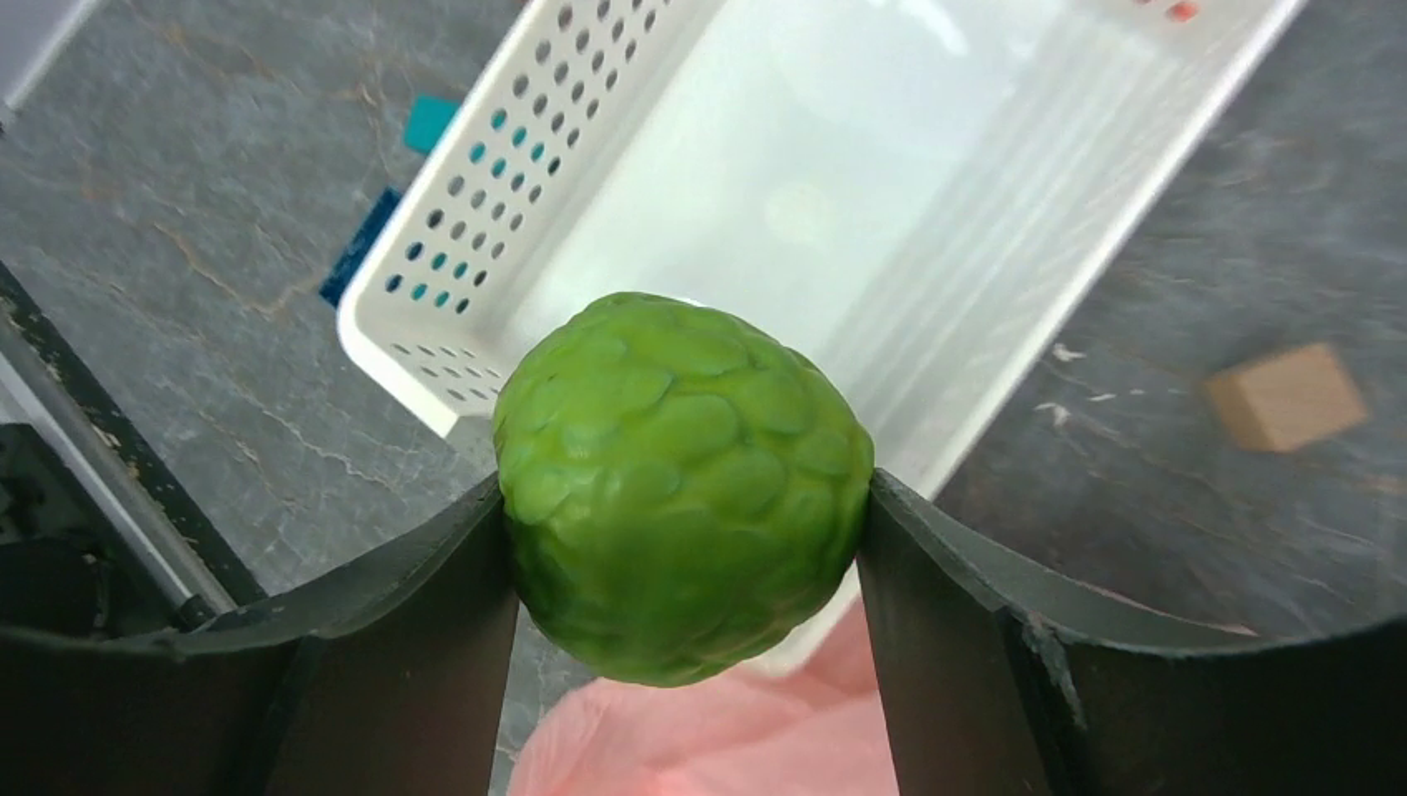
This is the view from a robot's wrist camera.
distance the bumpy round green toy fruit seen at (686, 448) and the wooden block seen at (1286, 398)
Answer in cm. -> 24.7
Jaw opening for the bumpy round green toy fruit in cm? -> 6.5
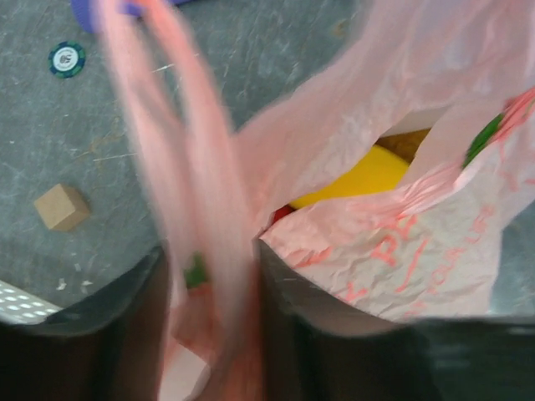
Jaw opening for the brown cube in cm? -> 3.9
